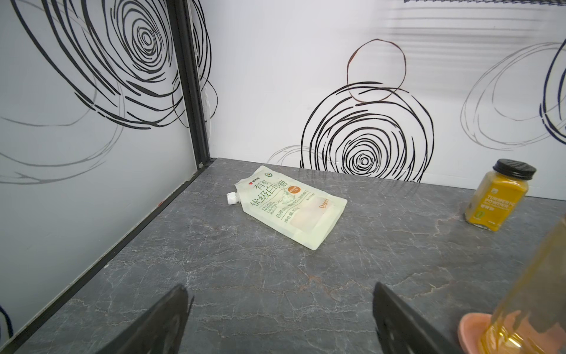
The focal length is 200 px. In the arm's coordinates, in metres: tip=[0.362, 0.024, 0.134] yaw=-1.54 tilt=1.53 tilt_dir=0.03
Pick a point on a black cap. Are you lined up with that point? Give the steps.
Black cap: at (513, 168)
Spot straight below the gripper: below the picture
Gap right in the picture ≈ 0.348 m
Gap up in the picture ≈ 0.203 m
Picture right, in the arm's axes = (cos(yaw), sin(yaw)) = (cos(-1.54), sin(-1.54)) = (0.031, -1.000)
Picture up, in the arm's axes = (-sin(yaw), cos(yaw)) = (1.000, 0.031)
Move = gap right × picture right + gap up × picture up = 0.348 × (0.031, -1.000) + 0.203 × (1.000, 0.031) = (0.214, -0.342) m
New position = tip + move = (0.362, 0.024) + (0.214, -0.342) = (0.576, -0.318) m
Distance to move = √(0.214² + (-0.342)²) = 0.403 m
Lined up (within 0.02 m)? 0.403 ≥ 0.02, so no
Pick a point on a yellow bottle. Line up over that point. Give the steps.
Yellow bottle: at (504, 186)
Spot straight below the gripper: below the picture
Gap right in the picture ≈ 0.346 m
Gap up in the picture ≈ 0.200 m
Picture right, in the arm's axes = (cos(yaw), sin(yaw)) = (cos(-1.54), sin(-1.54)) = (0.031, -1.000)
Picture up, in the arm's axes = (-sin(yaw), cos(yaw)) = (1.000, 0.031)
Move = gap right × picture right + gap up × picture up = 0.346 × (0.031, -1.000) + 0.200 × (1.000, 0.031) = (0.211, -0.340) m
New position = tip + move = (0.362, 0.024) + (0.211, -0.340) = (0.573, -0.316) m
Distance to move = √(0.211² + (-0.340)²) = 0.400 m
Already lined up (within 0.02 m)? 0.400 ≥ 0.02, so no
